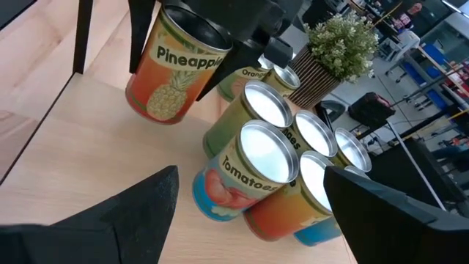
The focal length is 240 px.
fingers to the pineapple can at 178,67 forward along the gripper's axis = 11 cm
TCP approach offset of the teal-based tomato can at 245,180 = 9 cm
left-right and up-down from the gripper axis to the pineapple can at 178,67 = left by 6 cm, then up by 4 cm
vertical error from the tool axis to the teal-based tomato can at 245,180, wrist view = down by 6 cm
